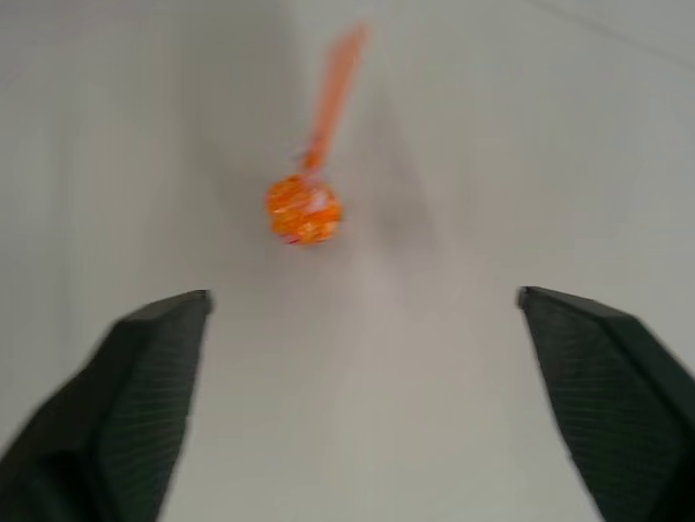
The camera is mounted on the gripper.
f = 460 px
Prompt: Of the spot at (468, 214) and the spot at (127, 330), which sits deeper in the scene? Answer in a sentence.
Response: Of the spot at (468, 214) and the spot at (127, 330), the one farther from the camera is the spot at (468, 214).

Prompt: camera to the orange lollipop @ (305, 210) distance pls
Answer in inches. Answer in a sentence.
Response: Relative to the camera, the orange lollipop @ (305, 210) sits at a depth of 6.9 in.

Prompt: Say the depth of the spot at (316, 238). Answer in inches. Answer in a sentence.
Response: In this image, the depth of the spot at (316, 238) is roughly 6.9 in.

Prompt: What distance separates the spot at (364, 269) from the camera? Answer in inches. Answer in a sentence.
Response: In camera coordinates, the spot at (364, 269) has a depth of 6.7 in.

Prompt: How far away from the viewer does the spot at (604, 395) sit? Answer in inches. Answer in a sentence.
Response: Looking through the camera, the spot at (604, 395) is about 2.8 in away.

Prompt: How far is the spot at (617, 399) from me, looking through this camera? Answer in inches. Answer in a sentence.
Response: Along the camera's viewing axis, the spot at (617, 399) is 2.7 in out.

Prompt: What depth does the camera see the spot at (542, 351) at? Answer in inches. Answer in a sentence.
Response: The estimated depth of the spot at (542, 351) from the camera is 3.7 in.

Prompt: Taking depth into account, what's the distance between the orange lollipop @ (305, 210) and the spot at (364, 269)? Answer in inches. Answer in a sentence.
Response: The orange lollipop @ (305, 210) and the spot at (364, 269) are 1.3 in apart.

